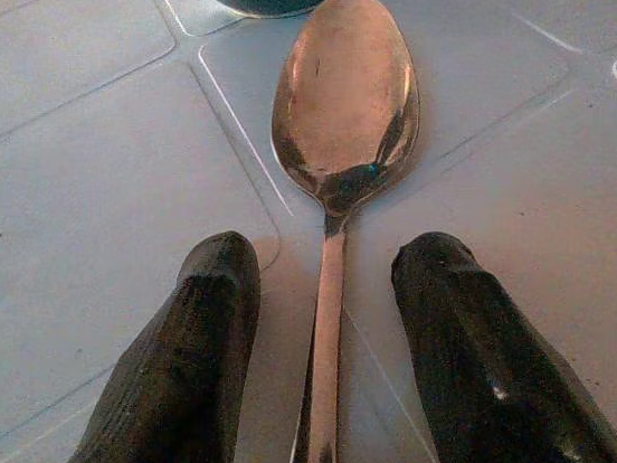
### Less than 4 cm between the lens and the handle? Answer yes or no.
No

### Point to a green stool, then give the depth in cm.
I don't see a green stool.

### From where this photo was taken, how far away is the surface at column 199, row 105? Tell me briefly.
Close to 14.9 cm.

